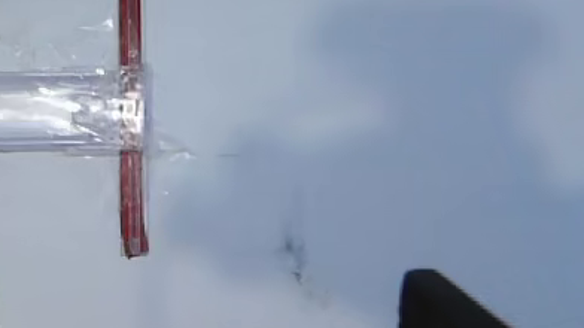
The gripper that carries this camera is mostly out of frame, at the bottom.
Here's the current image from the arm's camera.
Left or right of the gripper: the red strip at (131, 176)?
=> left
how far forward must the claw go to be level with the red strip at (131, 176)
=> 190 mm
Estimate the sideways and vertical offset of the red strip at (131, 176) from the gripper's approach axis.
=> 28 mm to the left, then 65 mm down
